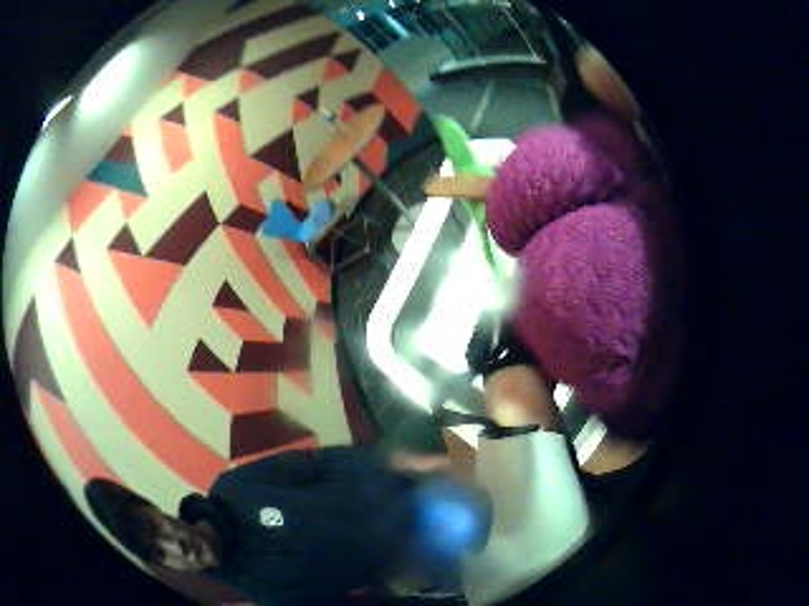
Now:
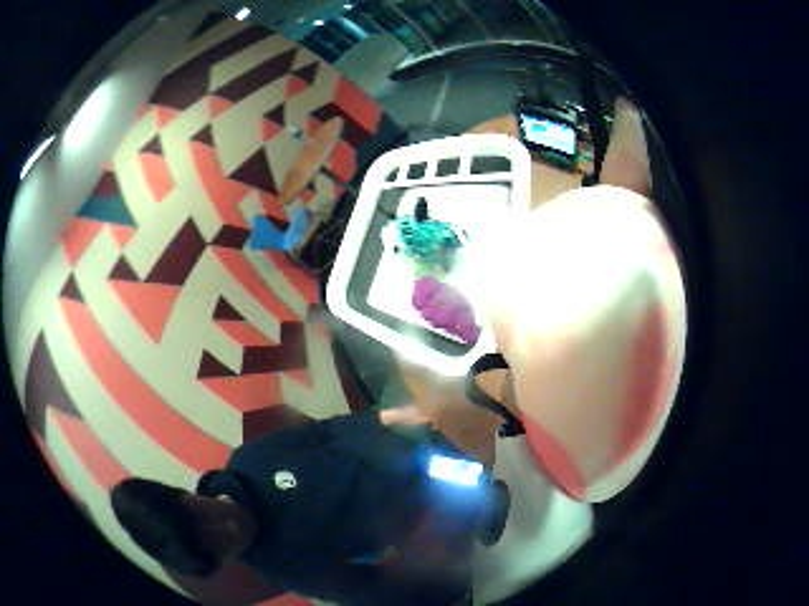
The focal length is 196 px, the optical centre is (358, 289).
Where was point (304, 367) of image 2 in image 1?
[304, 370]
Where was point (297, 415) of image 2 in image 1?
[289, 422]
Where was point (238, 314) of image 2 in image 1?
[242, 304]
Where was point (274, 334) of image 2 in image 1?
[277, 330]
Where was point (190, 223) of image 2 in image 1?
[203, 199]
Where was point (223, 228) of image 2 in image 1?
[238, 209]
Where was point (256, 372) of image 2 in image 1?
[252, 370]
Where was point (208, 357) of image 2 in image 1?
[203, 348]
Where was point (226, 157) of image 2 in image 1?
[250, 135]
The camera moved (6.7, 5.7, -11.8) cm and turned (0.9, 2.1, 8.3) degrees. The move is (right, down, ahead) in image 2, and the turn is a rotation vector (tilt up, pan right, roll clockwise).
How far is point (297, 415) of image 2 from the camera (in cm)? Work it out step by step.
In image 1: (289, 422)
Lens distortion: too large to triangulate
Estimated depth ≈ 104.3 cm
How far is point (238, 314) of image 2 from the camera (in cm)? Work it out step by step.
In image 1: (242, 304)
Lens distortion: too large to triangulate
Estimated depth ≈ 136.4 cm
